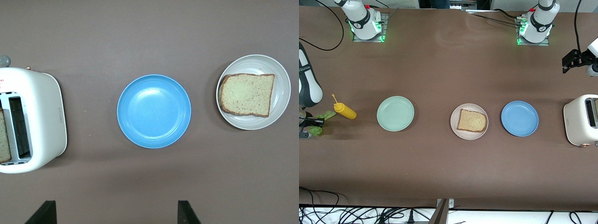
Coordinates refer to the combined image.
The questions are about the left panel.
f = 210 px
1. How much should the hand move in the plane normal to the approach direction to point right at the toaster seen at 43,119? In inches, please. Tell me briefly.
Correction is 7.0 in to the left and 2.1 in up.
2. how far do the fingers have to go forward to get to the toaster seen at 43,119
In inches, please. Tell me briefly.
Looks like 11.1 in.
